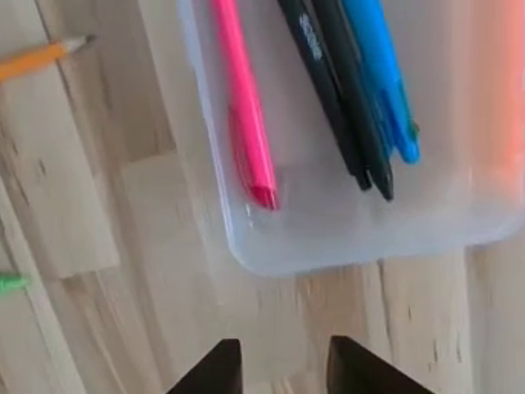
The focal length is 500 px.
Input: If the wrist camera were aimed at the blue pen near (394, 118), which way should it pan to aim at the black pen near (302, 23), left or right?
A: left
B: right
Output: A
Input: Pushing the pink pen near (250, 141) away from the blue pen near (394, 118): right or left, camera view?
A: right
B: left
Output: B
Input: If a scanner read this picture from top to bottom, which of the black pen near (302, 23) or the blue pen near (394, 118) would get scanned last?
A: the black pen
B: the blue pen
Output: B
